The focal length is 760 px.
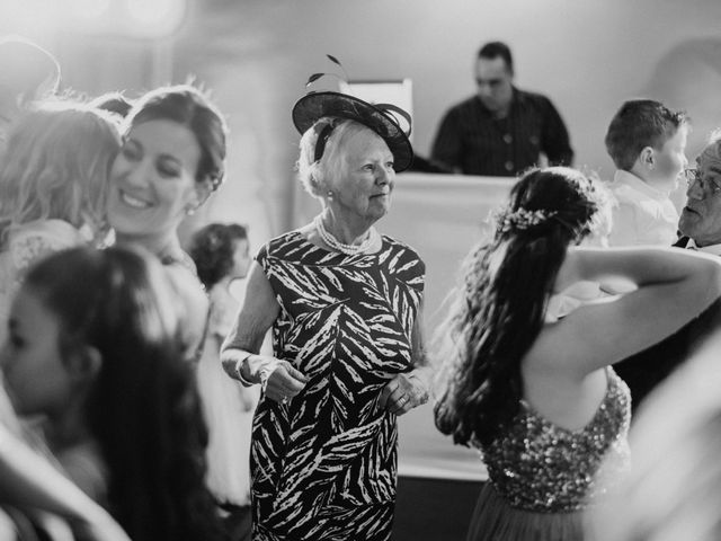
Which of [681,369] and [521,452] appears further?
[681,369]

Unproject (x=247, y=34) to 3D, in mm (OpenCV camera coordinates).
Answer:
(-337, -703, 2273)

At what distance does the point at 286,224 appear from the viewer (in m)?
2.26

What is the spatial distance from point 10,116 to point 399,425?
136 cm

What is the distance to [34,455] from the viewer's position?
145cm

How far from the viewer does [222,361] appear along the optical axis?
63.7 inches

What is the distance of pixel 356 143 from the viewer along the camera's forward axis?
5.34 ft

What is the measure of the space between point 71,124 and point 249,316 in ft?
1.75

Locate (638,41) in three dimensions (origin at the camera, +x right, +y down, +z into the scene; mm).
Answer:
(881, -727, 2420)

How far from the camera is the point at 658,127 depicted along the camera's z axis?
6.18 feet

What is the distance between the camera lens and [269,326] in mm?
1685

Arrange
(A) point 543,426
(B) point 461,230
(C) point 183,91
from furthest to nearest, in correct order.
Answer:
(B) point 461,230 → (C) point 183,91 → (A) point 543,426

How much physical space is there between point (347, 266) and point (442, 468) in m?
0.92

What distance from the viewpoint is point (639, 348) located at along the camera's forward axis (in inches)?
49.8

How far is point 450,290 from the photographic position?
2150mm

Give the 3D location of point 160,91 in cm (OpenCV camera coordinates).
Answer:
(-42, -37, 160)

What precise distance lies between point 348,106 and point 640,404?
96 centimetres

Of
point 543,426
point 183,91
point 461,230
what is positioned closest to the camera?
point 543,426

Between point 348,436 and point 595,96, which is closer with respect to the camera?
point 348,436

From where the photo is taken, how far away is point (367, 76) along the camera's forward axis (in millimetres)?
2430

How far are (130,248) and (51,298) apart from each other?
0.18 m

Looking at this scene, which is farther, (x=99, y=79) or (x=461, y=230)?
(x=461, y=230)

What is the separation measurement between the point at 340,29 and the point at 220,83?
403 mm
